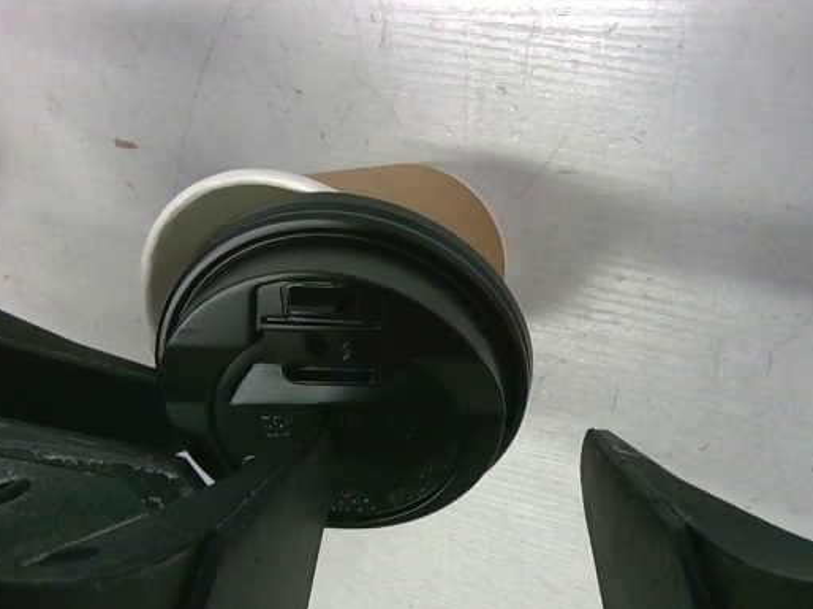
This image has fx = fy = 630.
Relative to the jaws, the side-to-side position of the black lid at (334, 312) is 2.3cm to the left.
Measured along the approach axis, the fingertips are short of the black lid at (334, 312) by 0.6cm.
